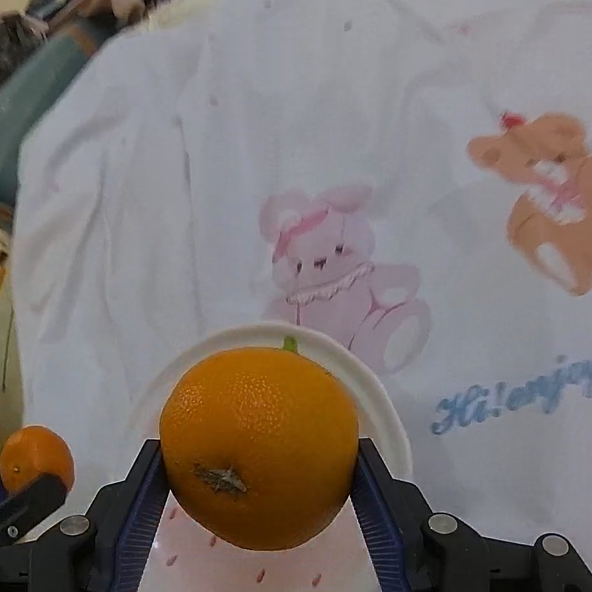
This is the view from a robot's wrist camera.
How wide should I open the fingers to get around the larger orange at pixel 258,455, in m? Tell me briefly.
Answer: In reality, the larger orange at pixel 258,455 is 0.054m wide.
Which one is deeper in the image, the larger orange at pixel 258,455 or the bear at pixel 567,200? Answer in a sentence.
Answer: Checking the bear at pixel 567,200 against the larger orange at pixel 258,455, the farther from the camera turns out to be the bear.
